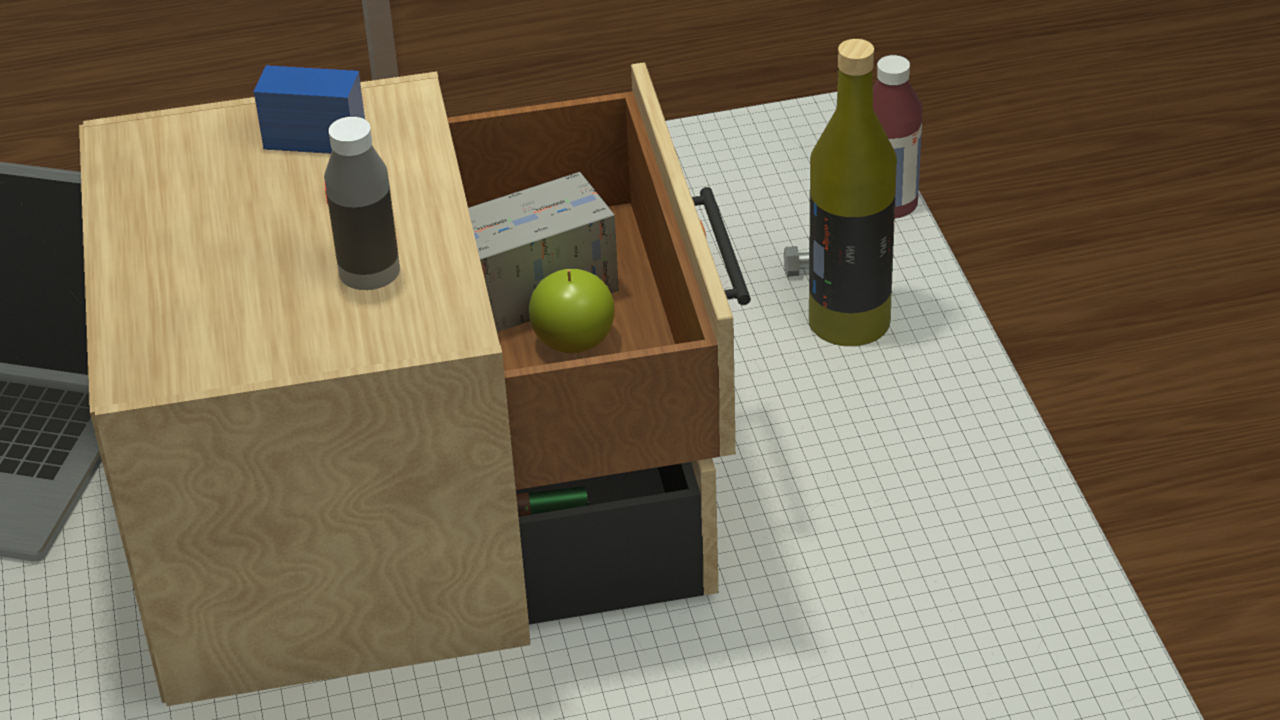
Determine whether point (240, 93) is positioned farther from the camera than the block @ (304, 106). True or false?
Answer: true
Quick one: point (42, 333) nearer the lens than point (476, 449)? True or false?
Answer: false
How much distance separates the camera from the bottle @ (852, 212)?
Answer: ~7.1 ft
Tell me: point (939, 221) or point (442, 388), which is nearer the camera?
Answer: point (442, 388)
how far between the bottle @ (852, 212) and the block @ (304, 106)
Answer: ~1.6 ft
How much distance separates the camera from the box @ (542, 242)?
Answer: ~6.6 ft
